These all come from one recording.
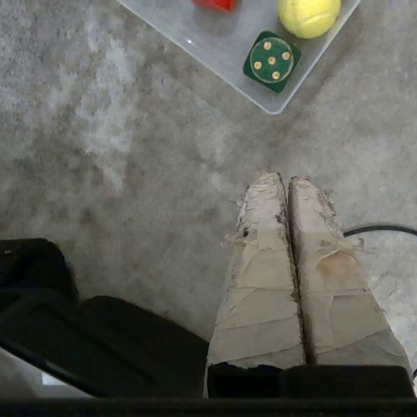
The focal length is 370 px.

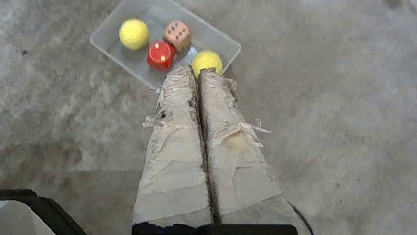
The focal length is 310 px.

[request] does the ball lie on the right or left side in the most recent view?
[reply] Left.
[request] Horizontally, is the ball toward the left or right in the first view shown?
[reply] Right.
